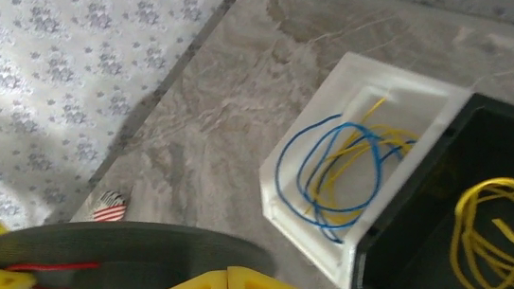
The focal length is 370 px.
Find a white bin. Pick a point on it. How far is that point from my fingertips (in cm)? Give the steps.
Where the fingertips would meet: pixel (227, 287), depth ≈ 9.3 cm
White bin: pixel (421, 104), depth ≈ 31.3 cm
Forward = object depth - fingertip depth = 31.3 - 9.3 = 22.0 cm
Right of the fingertips ≈ 16.8 cm
Down from the fingertips ≈ -7.2 cm
Total distance = √(forward² + right² + down²) = √(22.0² + 16.8² + (-7.2)²) = 28.6 cm
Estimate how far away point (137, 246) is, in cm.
19.4
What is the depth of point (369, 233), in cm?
26.9
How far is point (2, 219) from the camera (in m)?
0.729
